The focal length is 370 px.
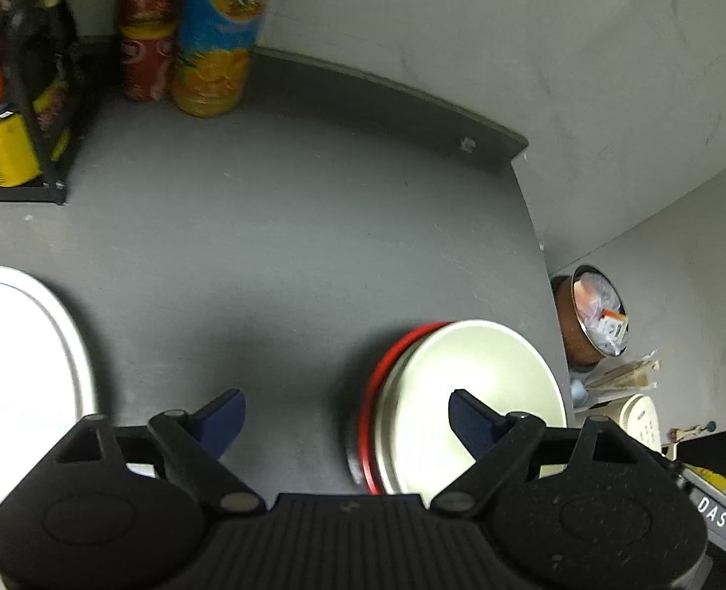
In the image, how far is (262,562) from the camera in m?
0.04

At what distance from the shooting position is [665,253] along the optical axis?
26.83 inches

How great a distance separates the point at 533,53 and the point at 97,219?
1.653 feet

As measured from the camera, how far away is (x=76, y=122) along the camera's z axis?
242mm

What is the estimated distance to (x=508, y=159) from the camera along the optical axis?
51.8 centimetres

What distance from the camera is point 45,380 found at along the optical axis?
0.585 feet

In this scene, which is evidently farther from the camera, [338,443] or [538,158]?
[538,158]

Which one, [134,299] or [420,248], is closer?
[134,299]

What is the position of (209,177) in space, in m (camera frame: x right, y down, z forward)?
(-0.139, -0.107, 0.302)

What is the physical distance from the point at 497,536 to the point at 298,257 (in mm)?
284

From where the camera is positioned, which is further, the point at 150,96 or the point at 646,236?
the point at 646,236

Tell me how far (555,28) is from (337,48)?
264 millimetres

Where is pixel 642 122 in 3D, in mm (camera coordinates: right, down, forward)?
(467, -289, 427)

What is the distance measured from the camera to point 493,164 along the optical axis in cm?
50.1

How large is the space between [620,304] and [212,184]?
0.88 meters

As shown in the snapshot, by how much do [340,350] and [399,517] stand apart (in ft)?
0.80

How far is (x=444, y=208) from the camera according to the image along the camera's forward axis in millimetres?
413

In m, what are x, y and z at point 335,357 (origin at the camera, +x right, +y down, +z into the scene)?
(-0.022, 0.050, 0.294)

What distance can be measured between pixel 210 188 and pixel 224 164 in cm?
3.3

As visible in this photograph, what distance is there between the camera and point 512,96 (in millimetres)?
419

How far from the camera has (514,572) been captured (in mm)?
40

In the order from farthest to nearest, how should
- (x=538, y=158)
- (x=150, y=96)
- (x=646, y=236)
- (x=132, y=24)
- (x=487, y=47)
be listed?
(x=646, y=236), (x=538, y=158), (x=487, y=47), (x=150, y=96), (x=132, y=24)

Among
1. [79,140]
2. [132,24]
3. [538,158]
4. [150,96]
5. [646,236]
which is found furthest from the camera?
[646,236]
